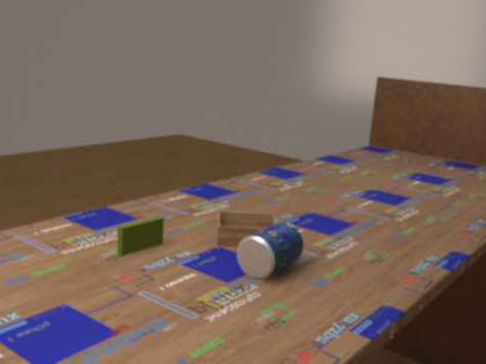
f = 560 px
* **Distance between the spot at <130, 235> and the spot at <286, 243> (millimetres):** 277
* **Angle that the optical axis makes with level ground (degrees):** 14
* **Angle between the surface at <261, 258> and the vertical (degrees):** 0
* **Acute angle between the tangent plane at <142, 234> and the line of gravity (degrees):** 0
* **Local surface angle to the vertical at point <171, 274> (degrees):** 90
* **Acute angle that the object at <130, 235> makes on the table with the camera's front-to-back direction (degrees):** 40
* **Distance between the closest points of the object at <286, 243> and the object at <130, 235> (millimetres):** 178
